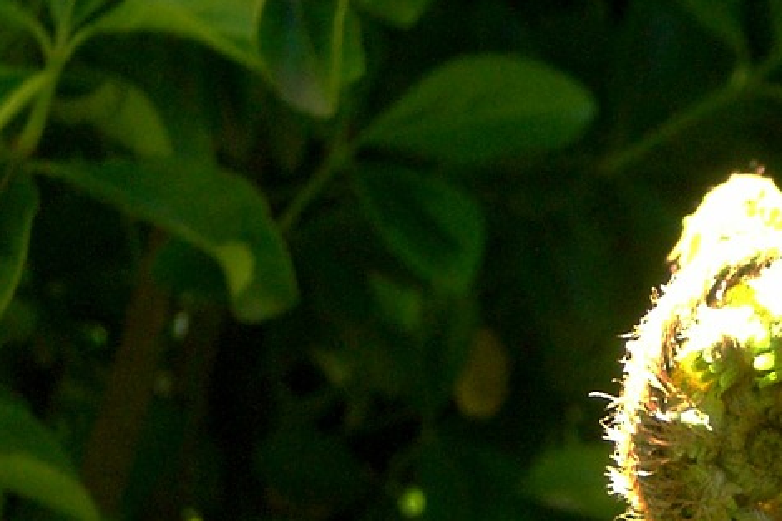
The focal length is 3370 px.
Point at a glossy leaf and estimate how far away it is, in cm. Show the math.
Position in the image: (200, 221)
Endpoints: (43, 165), (296, 281)
Size in pixels = sqrt((296 - 43)^2 + (281 - 165)^2) = 278 px
True size: about 4.3 cm
Depth = focal length * true size / size in pixels = 3370 * 4.3 / 278 = 52.1 cm
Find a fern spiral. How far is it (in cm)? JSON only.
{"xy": [764, 395], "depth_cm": 32.8}
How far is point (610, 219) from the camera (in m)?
0.647
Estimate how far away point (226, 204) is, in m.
0.517
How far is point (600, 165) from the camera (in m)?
0.649
